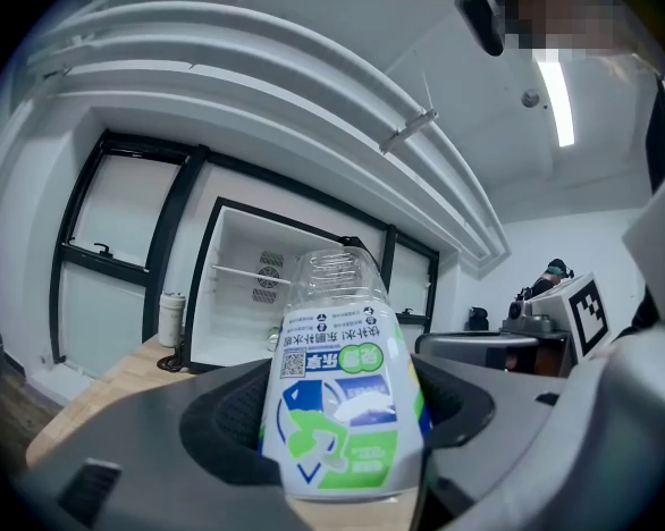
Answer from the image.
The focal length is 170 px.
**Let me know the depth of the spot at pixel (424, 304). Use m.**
1.901

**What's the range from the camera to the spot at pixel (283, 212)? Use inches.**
46.5

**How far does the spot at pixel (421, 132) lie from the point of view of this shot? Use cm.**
77.3

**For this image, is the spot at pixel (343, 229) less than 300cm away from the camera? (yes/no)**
yes

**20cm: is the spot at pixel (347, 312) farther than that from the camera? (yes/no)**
no

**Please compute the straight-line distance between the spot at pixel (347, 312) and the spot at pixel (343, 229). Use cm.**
135.7

